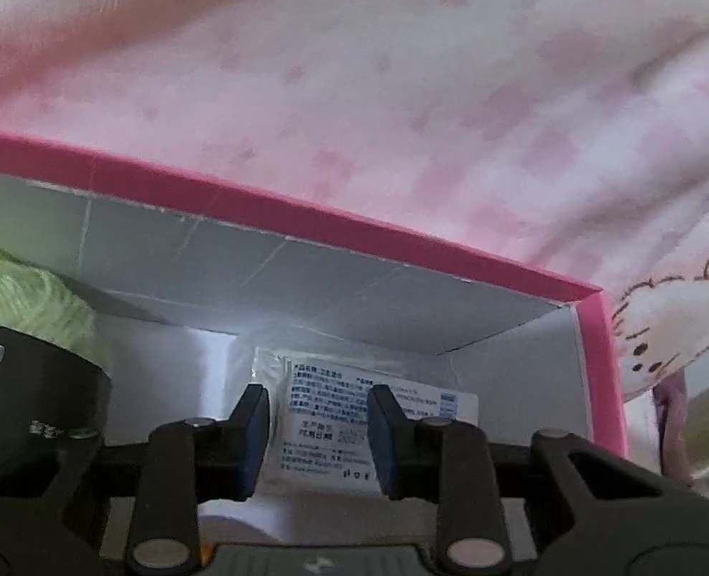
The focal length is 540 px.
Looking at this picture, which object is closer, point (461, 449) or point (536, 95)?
point (461, 449)

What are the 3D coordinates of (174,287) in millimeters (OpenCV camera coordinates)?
(-55, 0, 160)

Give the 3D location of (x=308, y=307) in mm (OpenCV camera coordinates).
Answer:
(-15, 6, 177)

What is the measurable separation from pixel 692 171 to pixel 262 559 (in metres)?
0.194

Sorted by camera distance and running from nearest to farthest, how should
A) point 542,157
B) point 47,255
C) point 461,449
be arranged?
point 461,449, point 47,255, point 542,157

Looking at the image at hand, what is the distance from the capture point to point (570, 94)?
15.9cm

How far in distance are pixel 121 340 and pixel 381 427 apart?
107mm

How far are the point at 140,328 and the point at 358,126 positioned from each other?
10.5cm

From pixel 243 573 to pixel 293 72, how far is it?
137mm

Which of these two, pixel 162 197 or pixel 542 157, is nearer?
pixel 162 197

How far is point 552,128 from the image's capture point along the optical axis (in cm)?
16.7

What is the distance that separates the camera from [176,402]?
18.6 centimetres

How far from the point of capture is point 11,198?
108 millimetres

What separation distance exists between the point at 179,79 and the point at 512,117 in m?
0.105

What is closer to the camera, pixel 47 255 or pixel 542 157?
pixel 47 255

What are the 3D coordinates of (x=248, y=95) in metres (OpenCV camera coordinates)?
(-0.031, -0.058, 0.154)

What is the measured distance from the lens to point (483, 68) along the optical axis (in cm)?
15.5

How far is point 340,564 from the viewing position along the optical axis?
0.198 ft

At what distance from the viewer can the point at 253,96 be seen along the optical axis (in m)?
0.155

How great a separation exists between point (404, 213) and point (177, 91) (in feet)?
0.284

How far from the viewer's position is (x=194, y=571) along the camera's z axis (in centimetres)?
5.9

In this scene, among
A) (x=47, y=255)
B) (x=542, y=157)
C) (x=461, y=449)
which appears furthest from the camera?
(x=542, y=157)

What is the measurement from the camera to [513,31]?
14.6 cm
